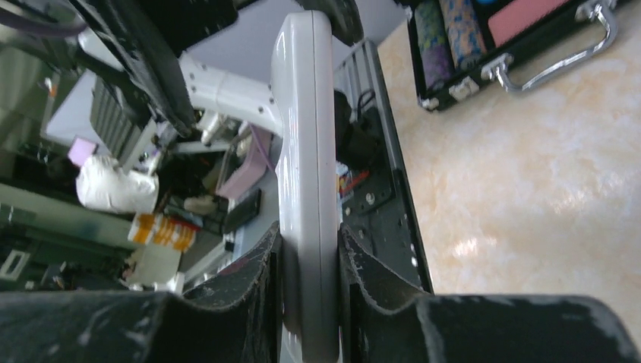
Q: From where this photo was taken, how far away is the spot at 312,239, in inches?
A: 4.3 inches
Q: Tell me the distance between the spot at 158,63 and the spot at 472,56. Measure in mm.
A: 379 millimeters
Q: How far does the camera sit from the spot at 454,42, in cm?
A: 41.5 centimeters
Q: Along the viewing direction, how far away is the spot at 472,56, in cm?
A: 38.8 centimeters
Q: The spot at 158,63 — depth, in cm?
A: 11.2 centimeters
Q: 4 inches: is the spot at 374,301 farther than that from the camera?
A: no
